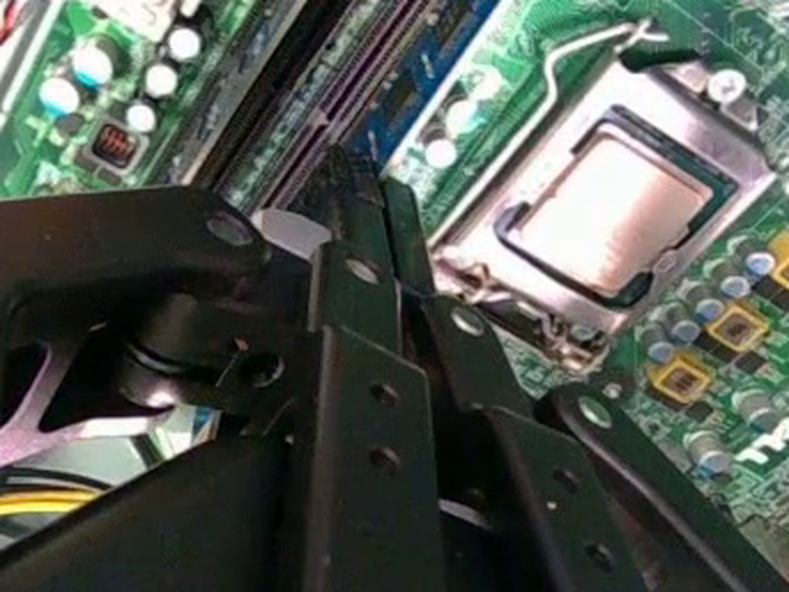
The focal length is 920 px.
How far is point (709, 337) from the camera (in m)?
0.214
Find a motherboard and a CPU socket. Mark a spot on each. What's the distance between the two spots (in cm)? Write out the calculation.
Motherboard: pixel (675, 35), depth ≈ 17.7 cm
CPU socket: pixel (583, 224), depth ≈ 19.4 cm
Difference in the image plane ≈ 3.8 cm
Depth difference = 19.4 − 17.7 = 1.7 cm
Total distance = √(difference in the image plane² + depth difference²) = √(3.8² + 1.7²) = 4.2 cm
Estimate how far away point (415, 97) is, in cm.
18.5
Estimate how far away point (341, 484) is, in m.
0.081
